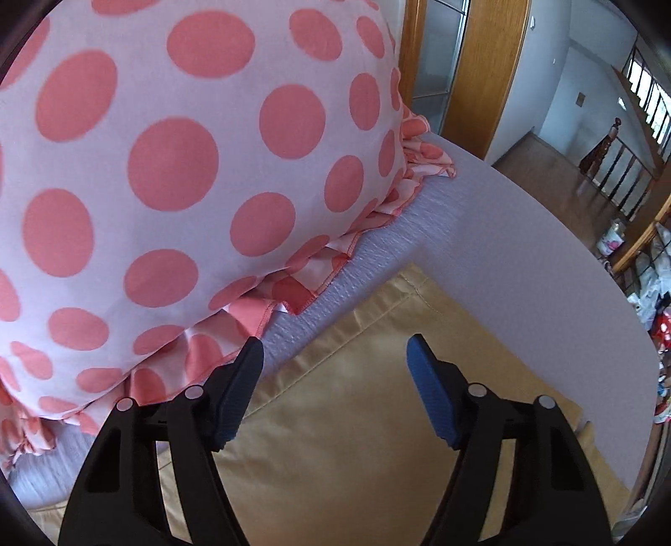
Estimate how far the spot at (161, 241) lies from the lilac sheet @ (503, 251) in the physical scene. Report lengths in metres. Best guess: 0.217 m.
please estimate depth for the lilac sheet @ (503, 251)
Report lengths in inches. Roughly 6.9 in.
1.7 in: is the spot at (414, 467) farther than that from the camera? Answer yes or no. yes
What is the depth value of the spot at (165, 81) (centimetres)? Estimated at 4.5 cm.
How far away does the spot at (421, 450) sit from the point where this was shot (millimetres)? About 97 mm from the camera.
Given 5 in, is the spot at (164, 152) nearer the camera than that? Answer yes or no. yes
